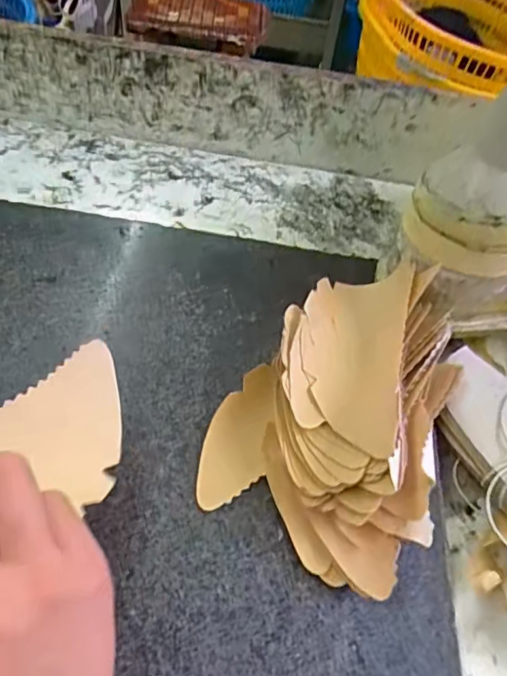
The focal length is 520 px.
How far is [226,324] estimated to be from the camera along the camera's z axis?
401mm

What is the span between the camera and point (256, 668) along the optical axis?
269 mm

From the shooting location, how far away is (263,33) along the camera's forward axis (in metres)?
1.310

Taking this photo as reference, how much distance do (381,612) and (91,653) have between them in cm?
17.6

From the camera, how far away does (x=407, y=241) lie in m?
0.388

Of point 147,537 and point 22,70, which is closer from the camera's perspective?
point 147,537

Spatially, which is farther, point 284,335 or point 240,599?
point 284,335

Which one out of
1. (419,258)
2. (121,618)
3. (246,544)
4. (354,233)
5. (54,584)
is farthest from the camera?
(354,233)

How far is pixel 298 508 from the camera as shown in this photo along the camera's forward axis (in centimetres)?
31.4

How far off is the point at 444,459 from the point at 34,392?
0.918 feet

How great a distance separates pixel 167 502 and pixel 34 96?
0.457 m

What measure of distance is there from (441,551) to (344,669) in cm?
9.0

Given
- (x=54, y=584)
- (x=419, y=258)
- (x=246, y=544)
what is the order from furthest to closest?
(x=419, y=258) → (x=246, y=544) → (x=54, y=584)

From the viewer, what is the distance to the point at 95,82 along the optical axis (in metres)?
0.516

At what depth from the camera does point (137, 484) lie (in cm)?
31.9

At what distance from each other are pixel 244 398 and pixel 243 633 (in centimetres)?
13.5

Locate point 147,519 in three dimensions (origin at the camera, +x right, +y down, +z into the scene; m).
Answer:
(-0.063, 0.107, 0.307)

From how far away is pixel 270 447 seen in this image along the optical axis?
333 millimetres

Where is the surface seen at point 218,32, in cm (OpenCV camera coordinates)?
(-8.9, -77.2, 130.3)

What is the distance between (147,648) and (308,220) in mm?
381

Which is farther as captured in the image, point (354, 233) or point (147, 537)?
point (354, 233)

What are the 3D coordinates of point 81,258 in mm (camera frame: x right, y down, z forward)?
(-140, -64, 421)

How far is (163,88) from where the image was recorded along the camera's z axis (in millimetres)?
522
